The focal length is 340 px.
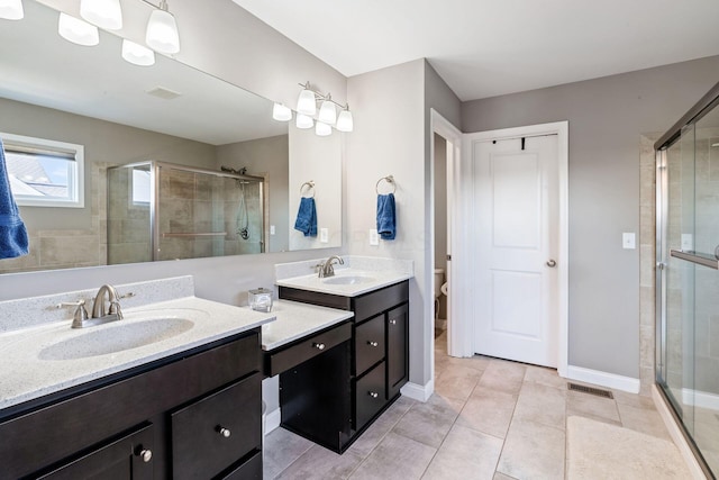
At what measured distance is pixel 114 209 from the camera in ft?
4.39

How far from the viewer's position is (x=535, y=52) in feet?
7.32

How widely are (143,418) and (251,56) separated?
69.6 inches

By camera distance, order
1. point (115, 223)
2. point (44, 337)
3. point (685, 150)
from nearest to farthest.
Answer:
1. point (44, 337)
2. point (115, 223)
3. point (685, 150)

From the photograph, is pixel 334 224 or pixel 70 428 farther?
pixel 334 224

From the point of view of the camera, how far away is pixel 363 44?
215 centimetres

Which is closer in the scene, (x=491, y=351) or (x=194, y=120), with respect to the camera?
(x=194, y=120)

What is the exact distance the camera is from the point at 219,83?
1.71 m

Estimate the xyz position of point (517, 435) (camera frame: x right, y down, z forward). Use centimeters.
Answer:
(91, 113, 197)

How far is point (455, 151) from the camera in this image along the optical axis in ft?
10.0

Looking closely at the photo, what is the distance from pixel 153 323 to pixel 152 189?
0.57m

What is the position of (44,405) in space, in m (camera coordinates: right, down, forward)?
(-0.70, 0.37, 0.76)

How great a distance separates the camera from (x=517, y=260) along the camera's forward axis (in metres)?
2.95

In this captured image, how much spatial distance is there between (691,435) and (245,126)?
2855 mm

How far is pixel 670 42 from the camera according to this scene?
2.10 meters

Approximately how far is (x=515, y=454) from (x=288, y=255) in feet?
5.52

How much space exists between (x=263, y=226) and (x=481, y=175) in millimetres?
2036

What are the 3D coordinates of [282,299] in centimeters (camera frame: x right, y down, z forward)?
(-47, 36, 208)

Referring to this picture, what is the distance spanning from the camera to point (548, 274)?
2.83 metres

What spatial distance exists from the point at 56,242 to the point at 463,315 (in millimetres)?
2827

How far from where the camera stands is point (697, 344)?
1.99 m

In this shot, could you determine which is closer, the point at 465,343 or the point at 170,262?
the point at 170,262

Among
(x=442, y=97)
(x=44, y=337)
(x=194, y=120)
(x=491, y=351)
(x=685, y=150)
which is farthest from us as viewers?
(x=491, y=351)
